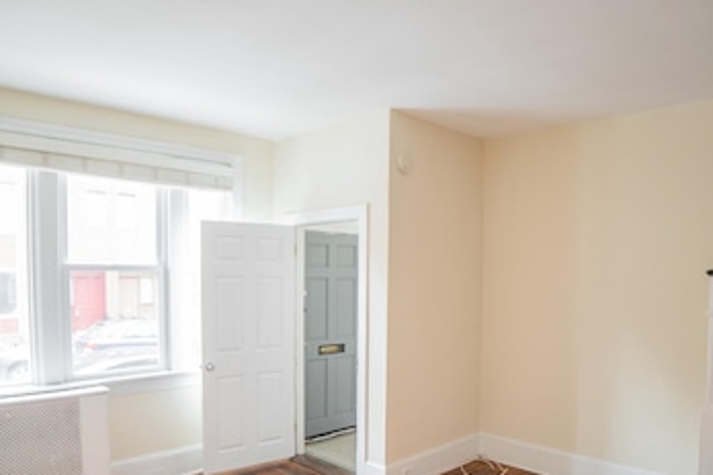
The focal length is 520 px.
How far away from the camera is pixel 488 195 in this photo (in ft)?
14.9

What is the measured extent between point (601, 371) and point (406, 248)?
173 centimetres

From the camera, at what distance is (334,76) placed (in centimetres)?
326

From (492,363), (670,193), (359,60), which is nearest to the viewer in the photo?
(359,60)

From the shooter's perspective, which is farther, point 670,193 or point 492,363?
point 492,363

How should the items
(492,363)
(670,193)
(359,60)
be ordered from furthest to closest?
(492,363), (670,193), (359,60)

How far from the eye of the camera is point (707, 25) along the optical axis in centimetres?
251

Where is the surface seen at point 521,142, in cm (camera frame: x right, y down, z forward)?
(136, -74, 437)

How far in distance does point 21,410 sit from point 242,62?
2.51 metres

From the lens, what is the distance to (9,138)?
11.7 feet

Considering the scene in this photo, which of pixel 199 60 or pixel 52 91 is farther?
pixel 52 91

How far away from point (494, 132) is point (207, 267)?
2525 mm

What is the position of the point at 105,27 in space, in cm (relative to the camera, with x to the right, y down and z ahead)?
(-119, -97, 271)

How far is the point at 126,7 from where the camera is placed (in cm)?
252

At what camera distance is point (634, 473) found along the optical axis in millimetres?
3443

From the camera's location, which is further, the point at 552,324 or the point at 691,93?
the point at 552,324

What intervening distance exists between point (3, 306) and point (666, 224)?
14.9 ft

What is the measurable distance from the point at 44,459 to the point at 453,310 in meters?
3.09

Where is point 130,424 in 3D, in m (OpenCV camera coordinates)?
(-1.71, 1.44, 3.82)

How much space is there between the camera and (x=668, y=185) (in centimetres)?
357

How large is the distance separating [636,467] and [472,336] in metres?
1.58

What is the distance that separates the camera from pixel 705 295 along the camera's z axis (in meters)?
3.32

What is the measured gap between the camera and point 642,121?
3.72 meters
